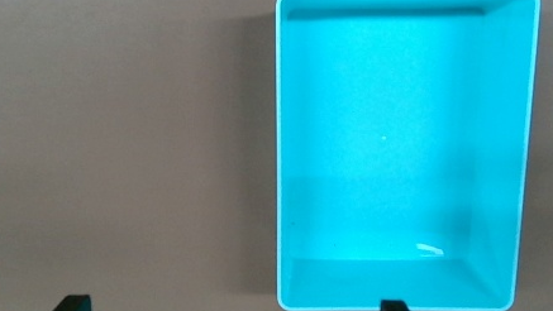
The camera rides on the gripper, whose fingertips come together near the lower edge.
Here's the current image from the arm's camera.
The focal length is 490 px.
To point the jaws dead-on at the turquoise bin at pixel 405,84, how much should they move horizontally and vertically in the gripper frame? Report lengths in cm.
right: 16, up: 7
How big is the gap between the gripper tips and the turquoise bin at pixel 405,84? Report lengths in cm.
43
